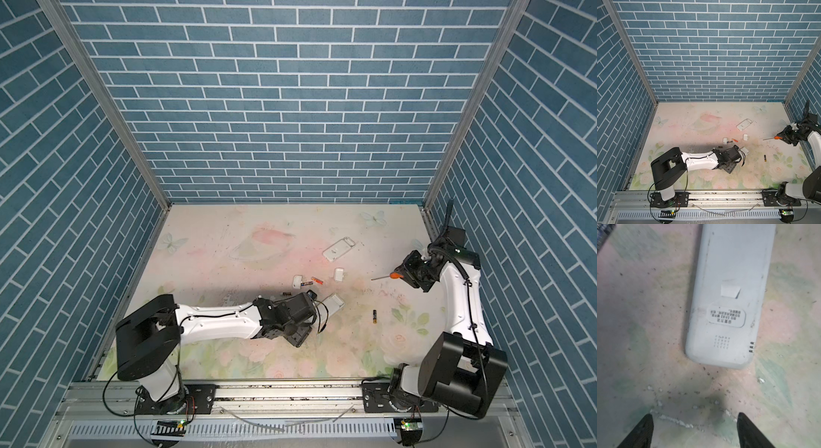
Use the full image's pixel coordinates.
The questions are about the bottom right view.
How far should the hand move laterally to line up with the remote control seen at x=729, y=301 (mm)? Digits only. Positive means right. 29
Along the approach vector, what's the offset from the TCP to the remote control seen at x=729, y=301 (mm)? Digits only. 41
